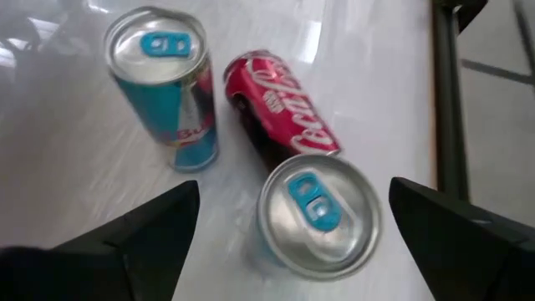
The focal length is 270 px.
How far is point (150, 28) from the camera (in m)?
0.141
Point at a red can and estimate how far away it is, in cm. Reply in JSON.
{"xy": [288, 132], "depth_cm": 20.4}
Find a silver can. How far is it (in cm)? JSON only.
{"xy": [316, 221], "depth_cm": 10.8}
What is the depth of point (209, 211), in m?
0.236
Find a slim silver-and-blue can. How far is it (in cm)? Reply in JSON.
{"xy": [156, 47], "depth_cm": 13.5}
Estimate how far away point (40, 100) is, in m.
0.262
